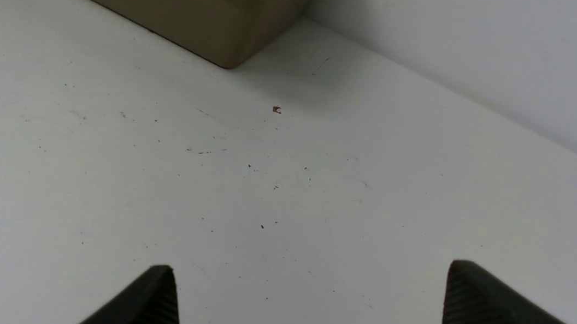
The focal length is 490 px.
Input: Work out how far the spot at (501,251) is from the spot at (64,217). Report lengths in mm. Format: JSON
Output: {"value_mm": 305}
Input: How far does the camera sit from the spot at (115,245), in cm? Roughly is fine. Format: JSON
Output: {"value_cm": 27}
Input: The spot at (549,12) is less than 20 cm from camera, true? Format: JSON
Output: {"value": false}
